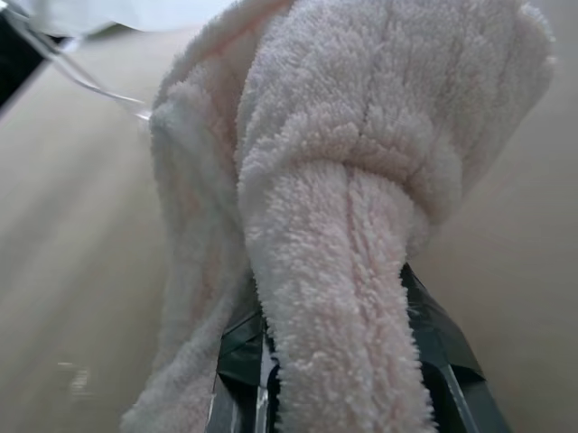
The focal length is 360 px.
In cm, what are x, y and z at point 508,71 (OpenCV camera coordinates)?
(4.6, -3.0, 7.2)

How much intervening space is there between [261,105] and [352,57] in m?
0.018

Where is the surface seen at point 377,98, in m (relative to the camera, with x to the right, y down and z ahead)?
(0.017, -0.021, 0.064)

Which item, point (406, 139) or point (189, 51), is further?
point (189, 51)

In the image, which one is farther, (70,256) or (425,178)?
(70,256)

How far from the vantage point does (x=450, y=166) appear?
68mm

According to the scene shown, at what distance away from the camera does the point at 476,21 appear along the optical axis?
6.8 centimetres

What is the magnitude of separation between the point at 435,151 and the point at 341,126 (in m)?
0.021

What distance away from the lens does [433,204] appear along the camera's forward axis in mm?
67

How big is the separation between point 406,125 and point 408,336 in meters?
0.037

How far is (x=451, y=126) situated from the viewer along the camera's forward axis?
7.1cm

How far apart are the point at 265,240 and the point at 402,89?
0.123 ft

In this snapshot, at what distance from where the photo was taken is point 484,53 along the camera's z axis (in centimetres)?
6.9

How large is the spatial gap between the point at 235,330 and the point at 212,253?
4.7cm

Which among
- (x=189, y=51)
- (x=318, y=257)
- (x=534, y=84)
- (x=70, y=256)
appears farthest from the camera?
(x=70, y=256)

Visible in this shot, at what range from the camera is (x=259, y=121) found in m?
0.065

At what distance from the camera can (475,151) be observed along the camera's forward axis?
7.4cm

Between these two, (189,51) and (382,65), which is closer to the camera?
(382,65)

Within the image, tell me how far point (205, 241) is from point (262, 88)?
5.7cm

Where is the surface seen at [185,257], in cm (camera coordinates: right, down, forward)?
(-3.1, 1.3, 11.5)

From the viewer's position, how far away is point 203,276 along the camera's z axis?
0.109m

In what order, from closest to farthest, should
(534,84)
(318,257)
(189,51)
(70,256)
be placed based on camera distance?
(318,257) < (534,84) < (189,51) < (70,256)

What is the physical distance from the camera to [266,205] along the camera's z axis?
0.201 ft
